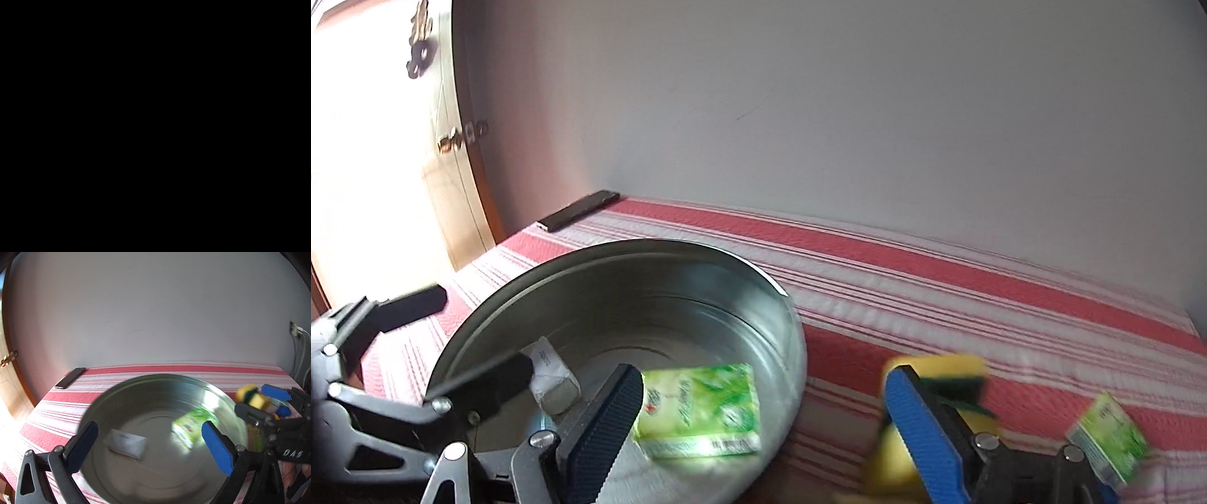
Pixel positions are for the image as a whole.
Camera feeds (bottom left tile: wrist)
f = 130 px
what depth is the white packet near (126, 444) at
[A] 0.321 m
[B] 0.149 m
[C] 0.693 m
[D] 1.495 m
B
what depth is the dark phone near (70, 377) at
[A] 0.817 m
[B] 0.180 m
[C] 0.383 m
C
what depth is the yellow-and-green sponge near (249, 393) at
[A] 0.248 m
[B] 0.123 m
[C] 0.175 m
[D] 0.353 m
C
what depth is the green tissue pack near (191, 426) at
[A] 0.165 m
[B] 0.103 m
A
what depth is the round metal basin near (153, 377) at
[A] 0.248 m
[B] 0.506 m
A
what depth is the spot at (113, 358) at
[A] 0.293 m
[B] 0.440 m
B
